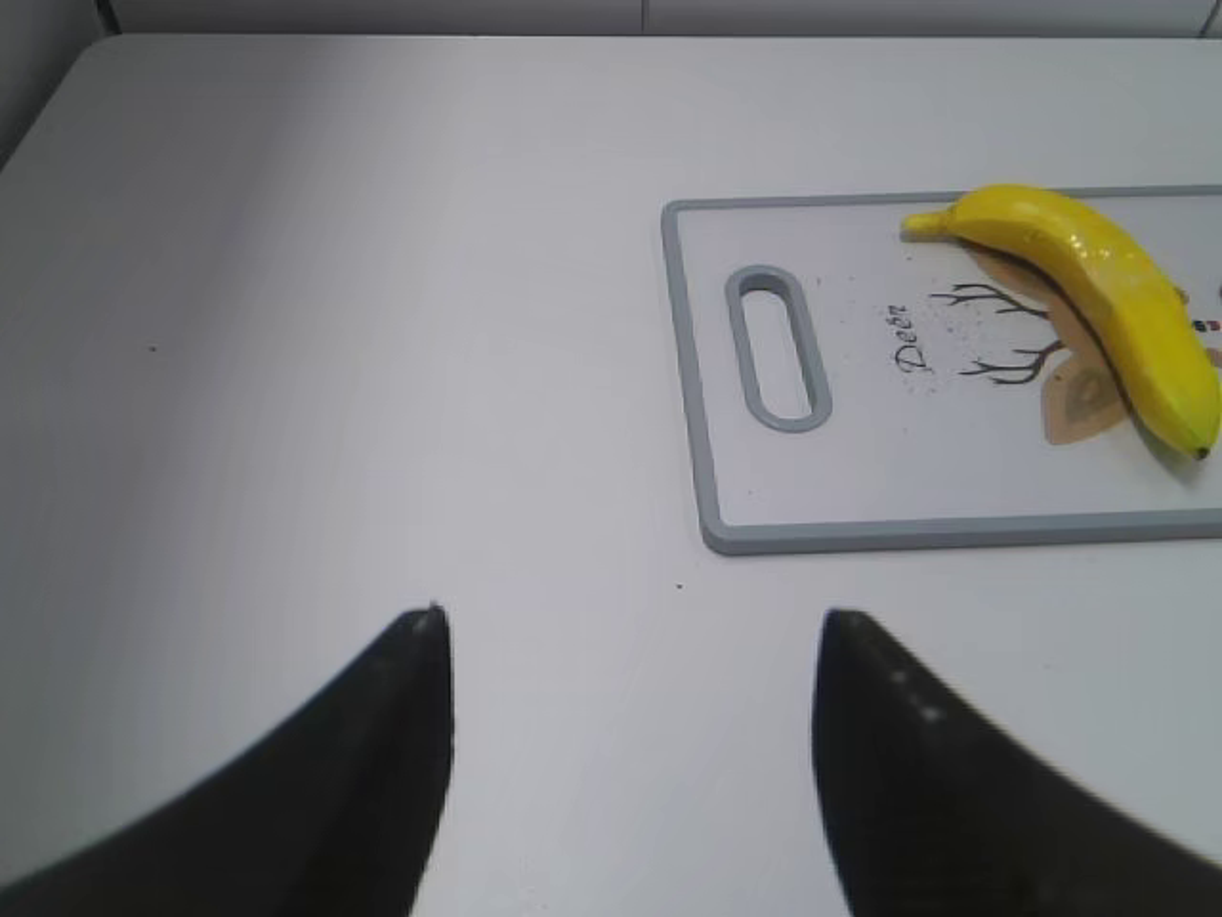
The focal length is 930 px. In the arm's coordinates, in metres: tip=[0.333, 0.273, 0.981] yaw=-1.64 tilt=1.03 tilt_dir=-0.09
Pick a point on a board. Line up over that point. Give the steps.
Board: pixel (690, 383)
Going straight down, the gripper lands: below the image
Gap right in the image ≈ 0.039 m
Gap up in the image ≈ 0.244 m
Image right, in the arm's axes = (cos(yaw), sin(yaw)) = (cos(-1.64), sin(-1.64)) = (-0.069, -0.998)
Image up, in the arm's axes = (-sin(yaw), cos(yaw)) = (0.998, -0.069)
Move = gap right × image right + gap up × image up = 0.039 × (-0.069, -0.998) + 0.244 × (0.998, -0.069) = (0.241, -0.056) m
New position = tip + move = (0.333, 0.273) + (0.241, -0.056) = (0.574, 0.217) m
Distance to move = √(0.241² + (-0.056)²) = 0.247 m
Lined up before moving (within 0.02 m)? 0.247 ≥ 0.02, so no
